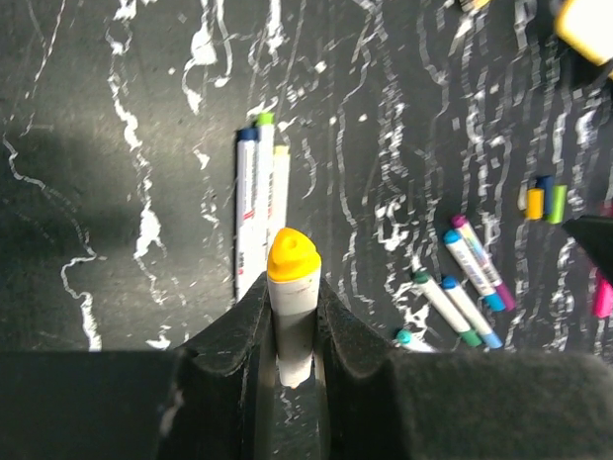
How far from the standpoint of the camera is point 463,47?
1.068ft

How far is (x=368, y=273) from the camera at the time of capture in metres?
0.312

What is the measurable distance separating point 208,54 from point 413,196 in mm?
192

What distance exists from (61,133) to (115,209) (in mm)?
46

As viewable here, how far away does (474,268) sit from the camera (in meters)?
0.367

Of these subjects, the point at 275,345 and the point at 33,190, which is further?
the point at 33,190

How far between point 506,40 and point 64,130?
36.5 centimetres

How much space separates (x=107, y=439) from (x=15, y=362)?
1.2 centimetres

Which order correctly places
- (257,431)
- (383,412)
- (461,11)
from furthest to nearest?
(461,11) > (257,431) > (383,412)

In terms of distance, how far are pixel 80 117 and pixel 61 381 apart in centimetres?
20.1

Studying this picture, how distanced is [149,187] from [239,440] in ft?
0.593

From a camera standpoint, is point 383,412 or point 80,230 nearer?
point 383,412

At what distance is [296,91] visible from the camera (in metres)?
0.254

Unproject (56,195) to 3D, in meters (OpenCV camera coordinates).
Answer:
(-0.128, -0.018, 0.194)

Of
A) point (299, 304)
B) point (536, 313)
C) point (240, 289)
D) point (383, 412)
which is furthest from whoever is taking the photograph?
point (536, 313)

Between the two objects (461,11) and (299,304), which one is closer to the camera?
(299,304)

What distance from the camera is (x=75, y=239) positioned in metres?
0.202

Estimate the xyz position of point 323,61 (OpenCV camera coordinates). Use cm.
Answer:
(1.2, -11.3, 26.1)

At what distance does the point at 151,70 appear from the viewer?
208 mm

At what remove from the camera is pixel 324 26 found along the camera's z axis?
10.09 inches

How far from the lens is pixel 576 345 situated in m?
0.532

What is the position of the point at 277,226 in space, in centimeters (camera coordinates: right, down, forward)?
(-1.9, -0.3, 25.2)

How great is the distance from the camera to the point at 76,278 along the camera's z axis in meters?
0.205
